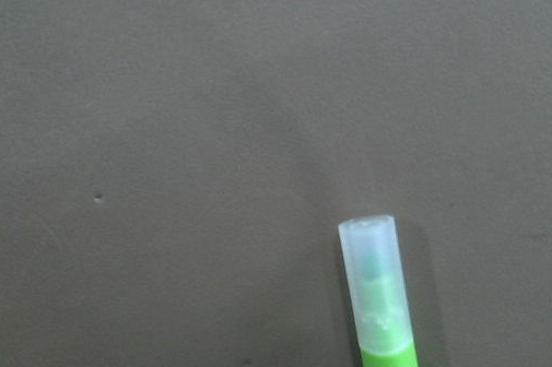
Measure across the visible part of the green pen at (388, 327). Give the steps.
Actual size ≈ 1.5 cm
Opposite edges: (357, 333), (410, 324)
Size in the image = √((410 − 357)² + (333 − 324)²) = 54 px
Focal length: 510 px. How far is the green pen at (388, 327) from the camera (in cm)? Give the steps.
Depth = focal length × actual size ÷ size in the image = 510 × 1.5 ÷ 54 = 14.2 cm
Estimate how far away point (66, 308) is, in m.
0.149
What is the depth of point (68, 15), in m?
0.141
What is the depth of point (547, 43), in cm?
14.4
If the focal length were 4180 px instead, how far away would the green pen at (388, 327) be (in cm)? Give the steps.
Depth = focal length × actual size ÷ size in the image = 4180 × 1.5 ÷ 54 = 116.1 cm
